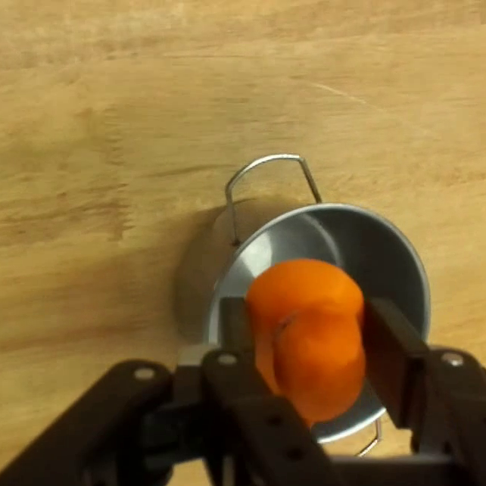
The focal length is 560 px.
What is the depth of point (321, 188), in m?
0.276
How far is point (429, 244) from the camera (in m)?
0.299
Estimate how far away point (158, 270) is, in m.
0.264
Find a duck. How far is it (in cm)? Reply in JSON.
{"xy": [319, 356], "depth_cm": 14.5}
